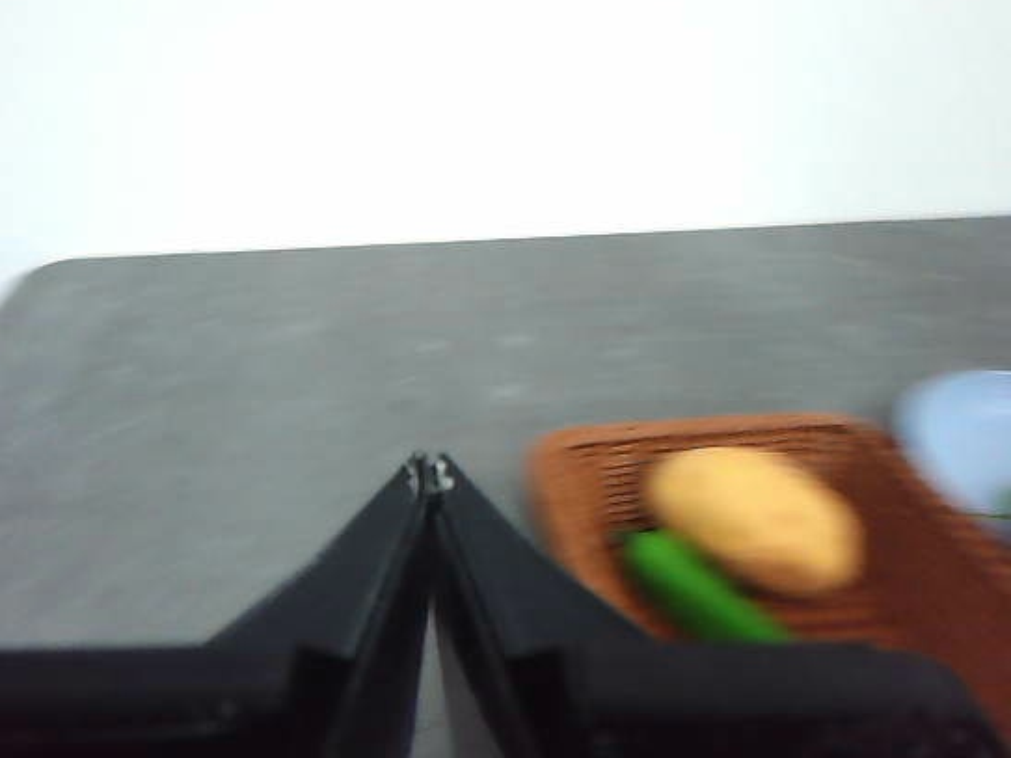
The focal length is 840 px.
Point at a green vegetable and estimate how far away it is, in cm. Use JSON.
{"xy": [695, 595], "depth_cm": 37.7}
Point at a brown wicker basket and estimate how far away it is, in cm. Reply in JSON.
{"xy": [930, 595], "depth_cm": 38.8}
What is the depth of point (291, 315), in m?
0.699
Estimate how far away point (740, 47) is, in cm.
74.5
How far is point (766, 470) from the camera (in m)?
0.410
